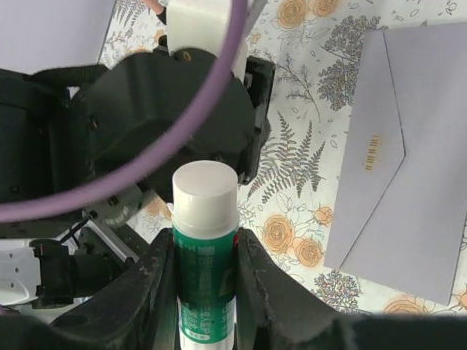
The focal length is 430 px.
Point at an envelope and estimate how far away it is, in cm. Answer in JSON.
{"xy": [427, 67], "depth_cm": 35.5}
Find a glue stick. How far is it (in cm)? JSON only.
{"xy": [203, 178], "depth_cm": 11.7}
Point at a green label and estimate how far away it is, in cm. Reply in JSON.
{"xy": [206, 260], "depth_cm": 12.2}
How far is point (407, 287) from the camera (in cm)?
35.1
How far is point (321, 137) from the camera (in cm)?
42.3
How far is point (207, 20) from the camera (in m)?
0.25
